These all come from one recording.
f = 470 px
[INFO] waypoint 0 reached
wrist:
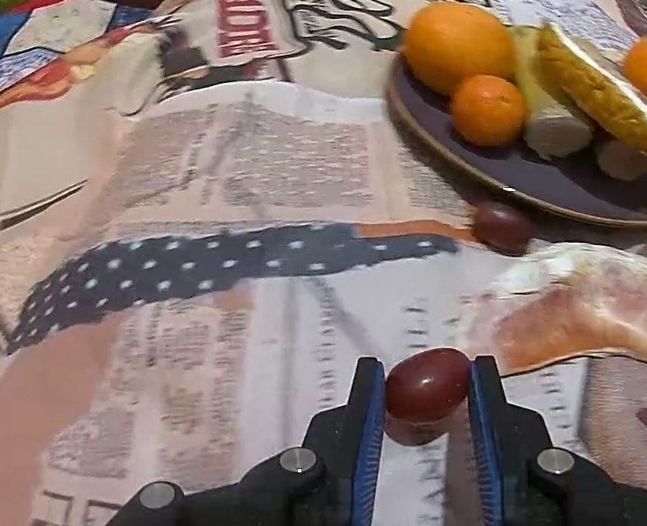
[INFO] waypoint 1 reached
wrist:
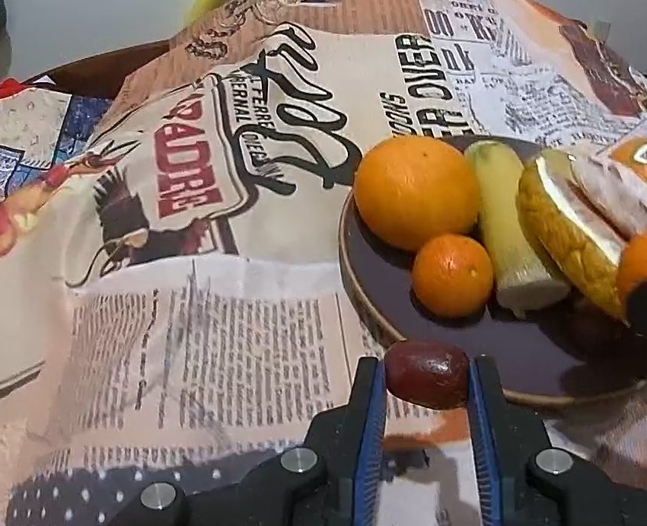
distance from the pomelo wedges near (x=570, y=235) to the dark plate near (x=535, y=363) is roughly 58mm
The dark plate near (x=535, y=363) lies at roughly 185mm from the camera.
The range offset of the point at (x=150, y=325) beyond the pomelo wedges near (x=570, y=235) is 36mm.
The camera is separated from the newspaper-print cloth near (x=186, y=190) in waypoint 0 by 196mm.
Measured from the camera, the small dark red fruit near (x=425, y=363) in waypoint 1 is 116mm away.
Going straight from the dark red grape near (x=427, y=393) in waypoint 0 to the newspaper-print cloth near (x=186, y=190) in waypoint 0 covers 135mm.
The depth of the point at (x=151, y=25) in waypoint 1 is 1275mm.
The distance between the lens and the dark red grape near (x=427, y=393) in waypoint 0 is 115mm.
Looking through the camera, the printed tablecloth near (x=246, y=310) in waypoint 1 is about 215mm away.
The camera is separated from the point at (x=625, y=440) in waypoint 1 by 158mm.
